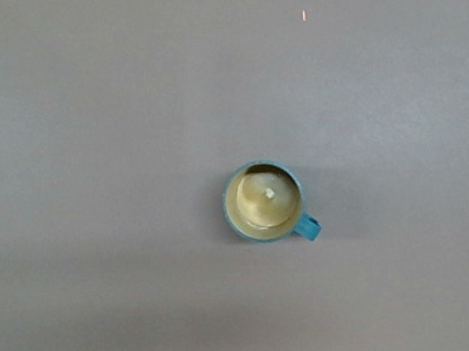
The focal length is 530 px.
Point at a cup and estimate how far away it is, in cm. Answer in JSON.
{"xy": [265, 199], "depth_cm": 62.0}
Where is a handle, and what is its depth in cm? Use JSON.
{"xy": [307, 226], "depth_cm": 59.9}
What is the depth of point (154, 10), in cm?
60.0
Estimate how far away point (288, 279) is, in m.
0.632
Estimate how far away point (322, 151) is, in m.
0.618
